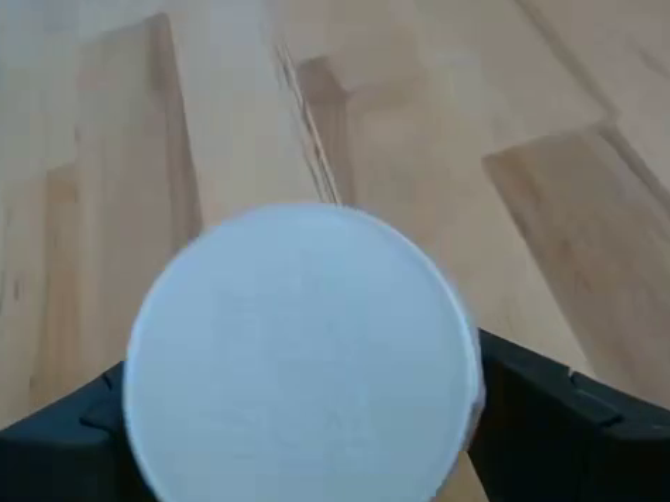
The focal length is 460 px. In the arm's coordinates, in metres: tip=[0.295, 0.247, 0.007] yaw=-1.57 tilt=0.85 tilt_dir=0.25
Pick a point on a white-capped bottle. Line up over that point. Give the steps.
White-capped bottle: at (299, 353)
Spot straight below the gripper: (331, 332)
Error right in the image ≈ 0.003 m
Error up in the image ≈ -0.016 m
Image right, in the arm's axes = (cos(yaw), sin(yaw)) = (cos(-1.57), sin(-1.57)) = (0.001, -1.000)
Image up, in the arm's axes = (-sin(yaw), cos(yaw)) = (1.000, 0.001)
Move = error right × image right + error up × image up = 0.003 × (0.001, -1.000) + (-0.016) × (1.000, 0.001) = (-0.016, -0.003) m
New position = tip + move = (0.295, 0.247) + (-0.016, -0.003) = (0.279, 0.244) m
Distance to move = √((-0.016)² + (-0.003)²) = 0.016 m
Lined up before moving (within 0.02 m)? 0.016 < 0.02, so yes
